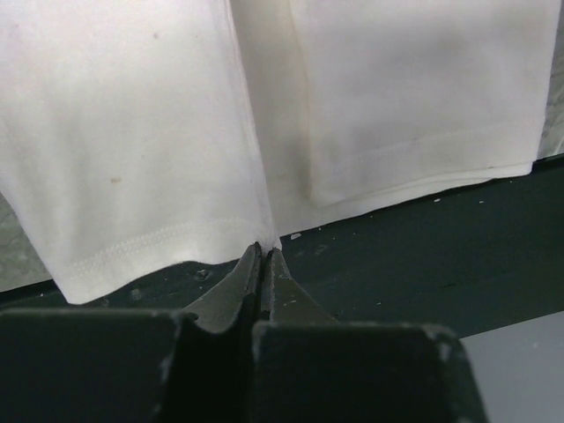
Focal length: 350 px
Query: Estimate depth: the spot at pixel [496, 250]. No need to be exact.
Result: About 21 centimetres.
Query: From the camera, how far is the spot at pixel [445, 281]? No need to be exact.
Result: It's 21 centimetres away.
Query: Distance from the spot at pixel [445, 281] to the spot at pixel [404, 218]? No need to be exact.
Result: Best guess: 6 centimetres.
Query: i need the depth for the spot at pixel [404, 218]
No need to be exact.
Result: Depth: 19 centimetres.
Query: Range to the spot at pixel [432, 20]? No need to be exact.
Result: The camera is 14 centimetres from the spot at pixel [432, 20].
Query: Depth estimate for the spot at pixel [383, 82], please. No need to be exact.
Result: Approximately 15 centimetres.
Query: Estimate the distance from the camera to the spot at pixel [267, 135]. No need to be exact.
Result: 15 centimetres or so.
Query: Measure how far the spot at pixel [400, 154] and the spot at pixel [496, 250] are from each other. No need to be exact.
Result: My estimate is 10 centimetres.
